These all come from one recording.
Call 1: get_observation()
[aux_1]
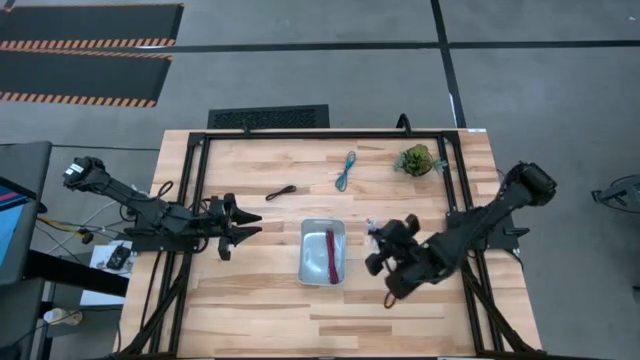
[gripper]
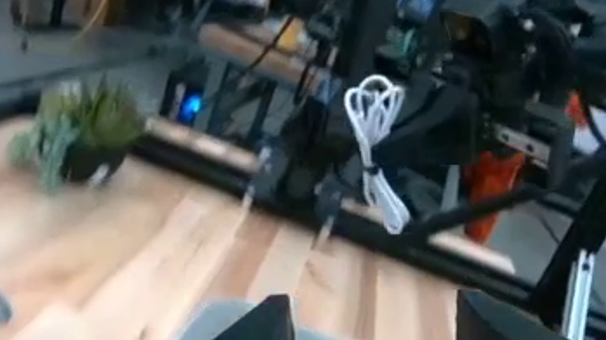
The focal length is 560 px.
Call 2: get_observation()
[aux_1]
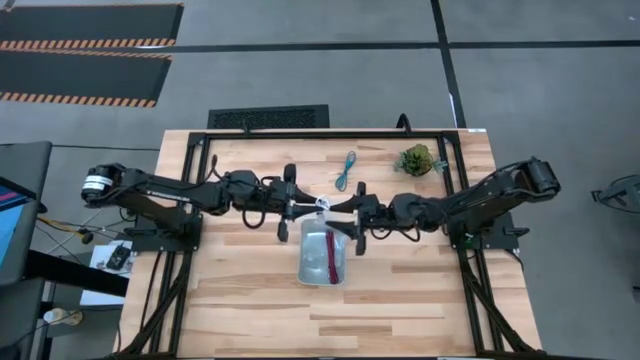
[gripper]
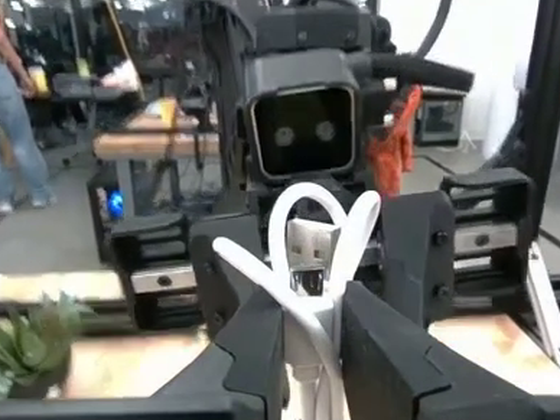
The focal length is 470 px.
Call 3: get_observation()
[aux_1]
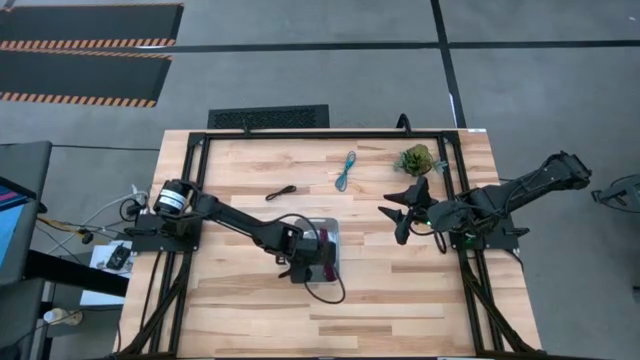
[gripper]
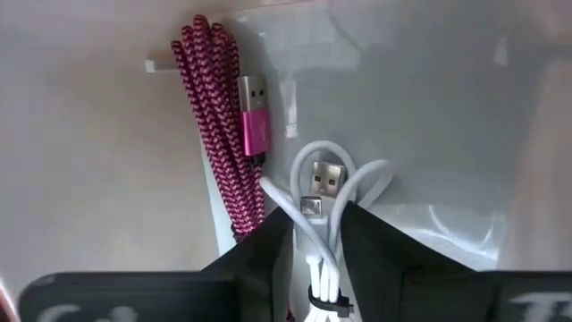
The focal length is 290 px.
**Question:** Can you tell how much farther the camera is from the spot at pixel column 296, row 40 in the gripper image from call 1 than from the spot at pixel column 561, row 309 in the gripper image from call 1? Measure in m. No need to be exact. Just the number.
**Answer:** 1.43

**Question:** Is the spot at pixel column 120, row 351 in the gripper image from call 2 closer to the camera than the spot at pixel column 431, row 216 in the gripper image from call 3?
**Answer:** no

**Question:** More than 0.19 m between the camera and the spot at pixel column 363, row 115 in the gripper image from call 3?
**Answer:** no

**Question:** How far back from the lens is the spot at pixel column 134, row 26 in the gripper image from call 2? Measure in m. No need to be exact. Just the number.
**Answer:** 3.85

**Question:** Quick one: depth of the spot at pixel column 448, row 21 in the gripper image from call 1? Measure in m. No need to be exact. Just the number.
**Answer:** 0.39

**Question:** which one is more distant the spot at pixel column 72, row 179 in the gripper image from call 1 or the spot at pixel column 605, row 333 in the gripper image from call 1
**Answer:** spot at pixel column 605, row 333 in the gripper image from call 1

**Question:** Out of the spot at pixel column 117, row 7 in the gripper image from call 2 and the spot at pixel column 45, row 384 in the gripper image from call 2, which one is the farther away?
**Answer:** spot at pixel column 117, row 7 in the gripper image from call 2

